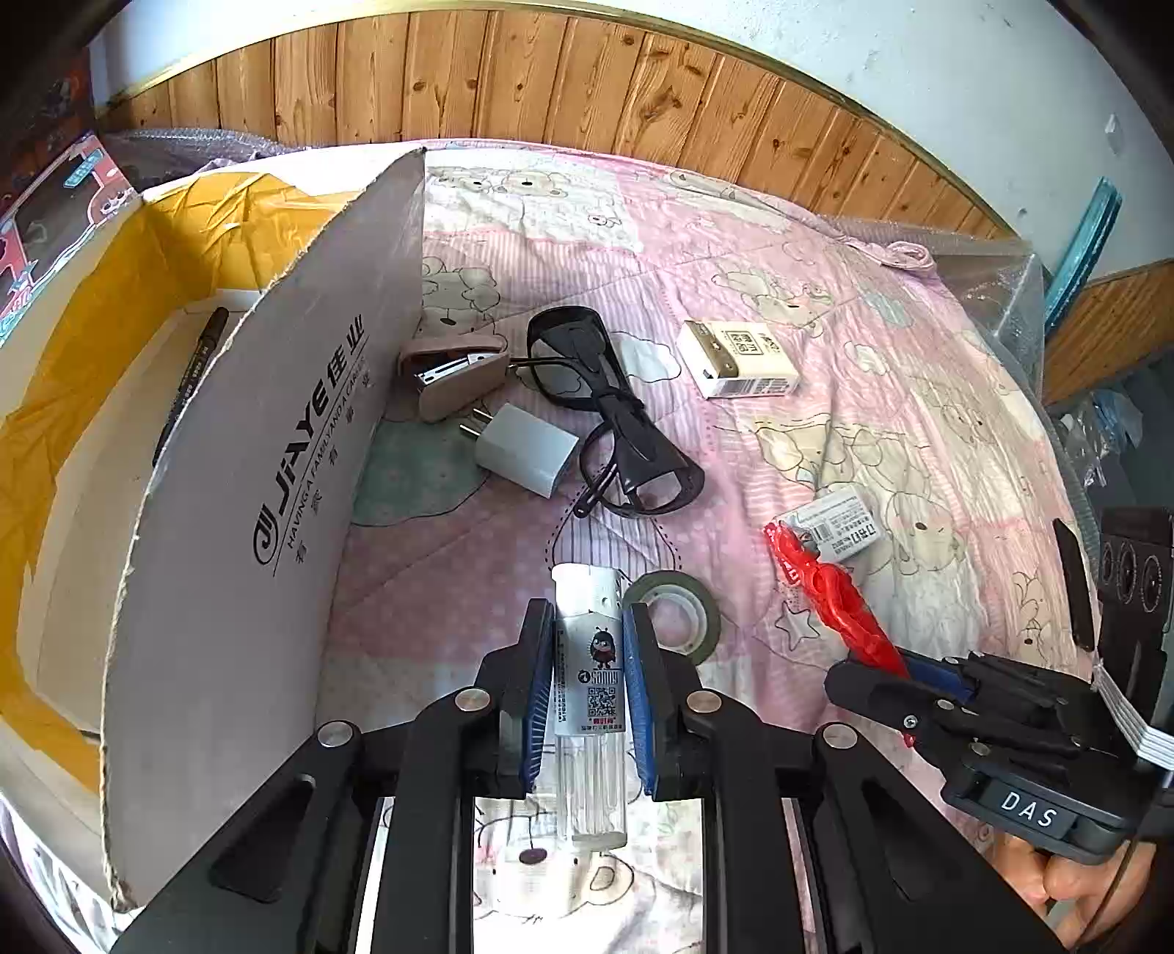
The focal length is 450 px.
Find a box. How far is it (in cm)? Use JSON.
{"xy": [731, 359], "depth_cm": 26.8}
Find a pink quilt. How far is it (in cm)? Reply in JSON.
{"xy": [902, 409], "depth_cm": 33.9}
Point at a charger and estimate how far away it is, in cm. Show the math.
Location: (523, 448)
Opposite edges: (483, 429), (565, 469)
Size in the image = sqrt((565 - 483)^2 + (469 - 429)^2) = 91 px
Physical size: about 4.4 cm
Depth = focal length * physical size / size in the image = 450 * 4.4 / 91 = 21.8 cm
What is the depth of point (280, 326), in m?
0.100
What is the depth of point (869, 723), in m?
0.188
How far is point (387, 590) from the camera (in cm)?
18.0
